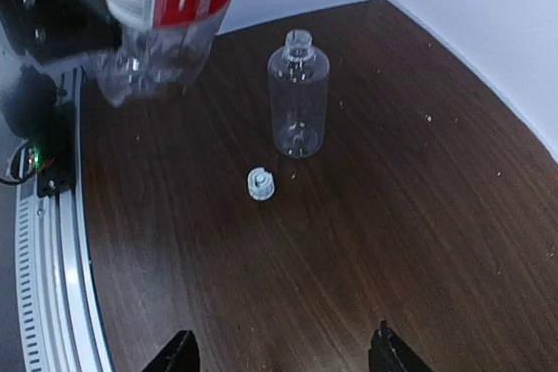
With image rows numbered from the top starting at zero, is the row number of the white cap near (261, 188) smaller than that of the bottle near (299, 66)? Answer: no
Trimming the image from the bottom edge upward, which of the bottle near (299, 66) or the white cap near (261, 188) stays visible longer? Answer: the bottle
